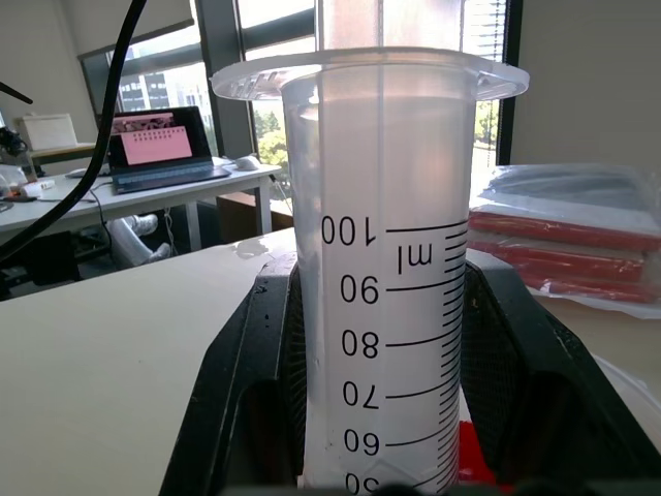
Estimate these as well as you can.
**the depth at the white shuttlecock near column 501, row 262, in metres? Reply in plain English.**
I can't spot any white shuttlecock.

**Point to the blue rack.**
I don't see a blue rack.

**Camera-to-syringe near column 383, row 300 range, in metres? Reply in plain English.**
About 0.070 metres from the camera.

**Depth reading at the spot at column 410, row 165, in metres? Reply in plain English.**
0.066 metres.

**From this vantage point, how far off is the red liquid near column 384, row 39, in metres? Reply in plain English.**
This photo doesn't show any red liquid.

